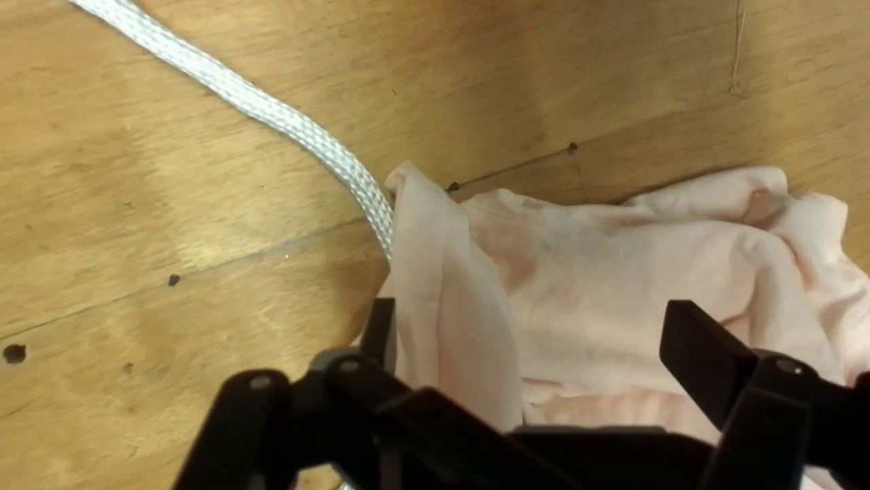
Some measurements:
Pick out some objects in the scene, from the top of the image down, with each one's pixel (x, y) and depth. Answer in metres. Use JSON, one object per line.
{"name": "white braided rope", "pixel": [190, 60], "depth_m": 0.231}
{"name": "light pink cloth", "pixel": [518, 309], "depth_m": 0.253}

